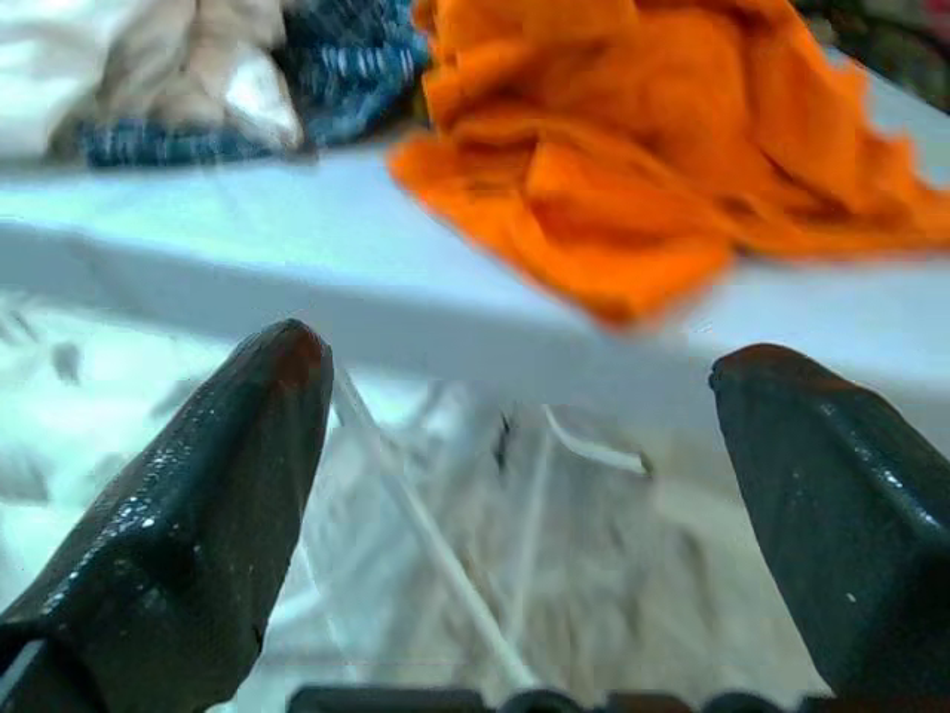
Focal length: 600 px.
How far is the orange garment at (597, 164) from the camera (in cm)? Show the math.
True size: about 21.9 cm
Edge pixels: (389, 164), (913, 164)
Size in pixels = 913 - 389 = 524 px
Depth = focal length * true size / size in pixels = 600 * 21.9 / 524 = 25.1 cm
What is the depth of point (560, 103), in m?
0.24
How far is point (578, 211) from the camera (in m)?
0.21
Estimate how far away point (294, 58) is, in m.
0.33
